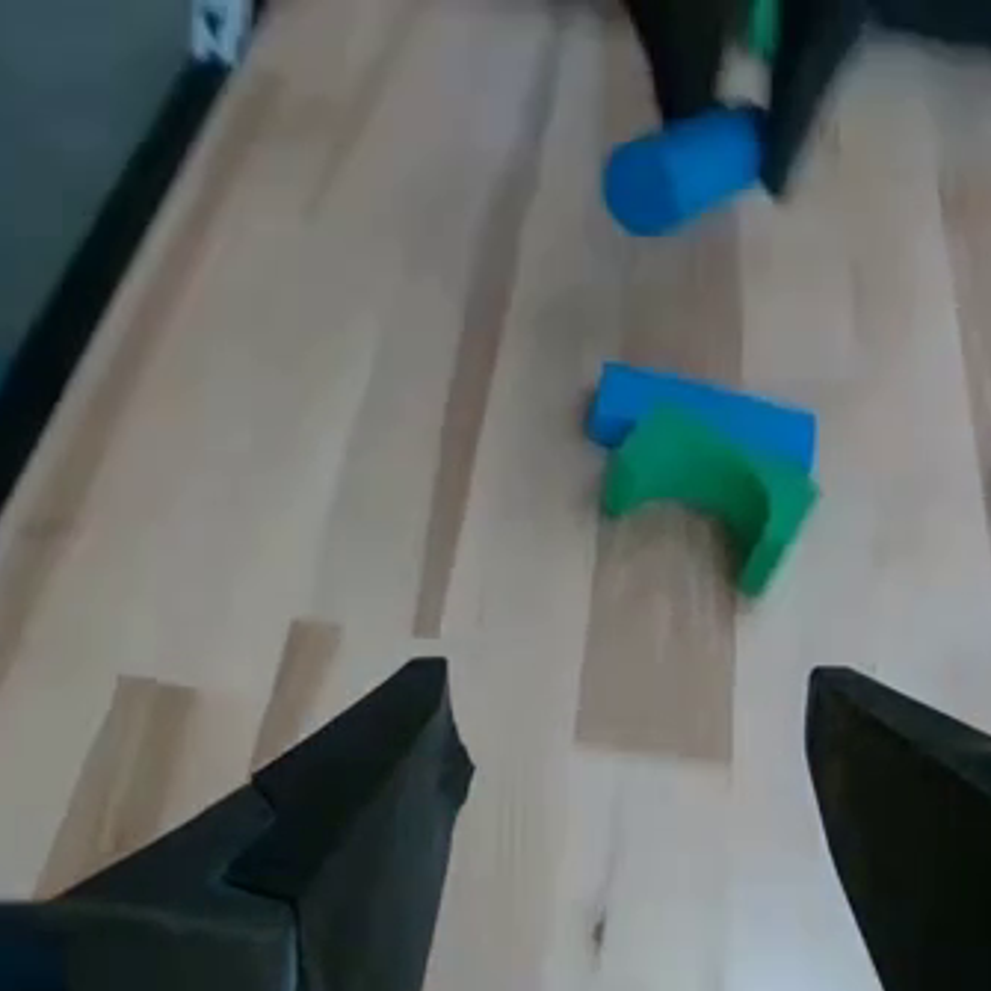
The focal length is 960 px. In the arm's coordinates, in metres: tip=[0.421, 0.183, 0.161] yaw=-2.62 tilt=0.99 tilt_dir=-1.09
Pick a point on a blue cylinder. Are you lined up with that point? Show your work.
Blue cylinder: pixel (684, 167)
Going straight down, the gripper lands at: (550, 988)
Gap right in the picture ≈ 0.033 m
Gap up in the picture ≈ 0.205 m
Picture right, in the arm's axes = (cos(yaw), sin(yaw)) = (cos(-2.62), sin(-2.62)) = (-0.867, -0.498)
Picture up, in the arm's axes = (-sin(yaw), cos(yaw)) = (0.498, -0.867)
Move = gap right × picture right + gap up × picture up = 0.033 × (-0.867, -0.498) + 0.205 × (0.498, -0.867) = (0.073, -0.194) m
Target = tip + move = (0.421, 0.183) + (0.073, -0.194) = (0.494, -0.011) m
Length of the move = √(0.073² + (-0.194)²) = 0.207 m
Lined up (within 0.02 m)? 0.207 ≥ 0.02, so no
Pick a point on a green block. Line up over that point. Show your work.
Green block: pixel (675, 462)
Going straight down, the gripper lands at: (550, 988)
Gap right in the picture ≈ 0.037 m
Gap up in the picture ≈ 0.147 m
Picture right, in the arm's axes = (cos(yaw), sin(yaw)) = (cos(-2.62), sin(-2.62)) = (-0.867, -0.498)
Picture up, in the arm's axes = (-sin(yaw), cos(yaw)) = (0.498, -0.867)
Move = gap right × picture right + gap up × picture up = 0.037 × (-0.867, -0.498) + 0.147 × (0.498, -0.867) = (0.041, -0.146) m
Target = tip + move = (0.421, 0.183) + (0.041, -0.146) = (0.462, 0.037) m
Length of the move = √(0.041² + (-0.146)²) = 0.152 m
Already lined up (within 0.02 m)? 0.152 ≥ 0.02, so no
